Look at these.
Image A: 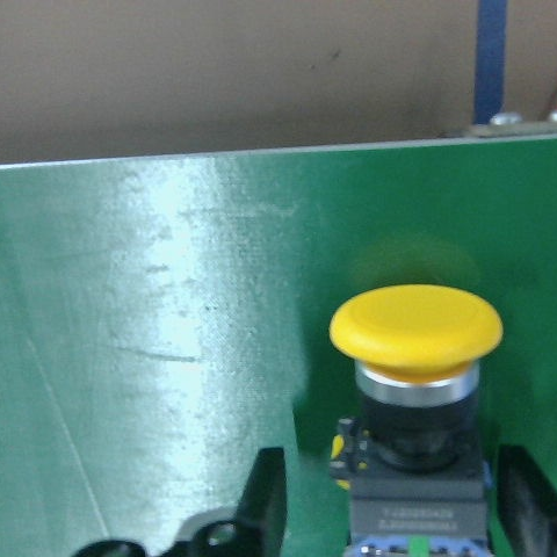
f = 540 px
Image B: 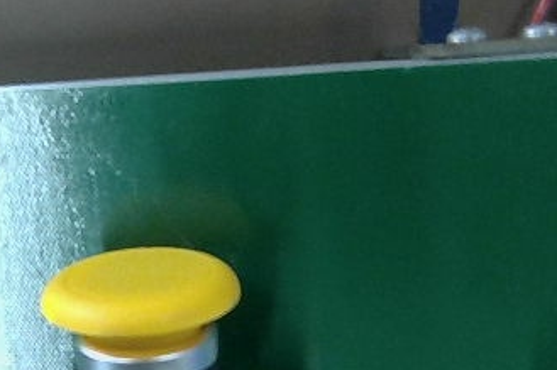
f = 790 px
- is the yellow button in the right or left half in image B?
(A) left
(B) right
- (A) left
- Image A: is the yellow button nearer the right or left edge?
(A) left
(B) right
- (B) right
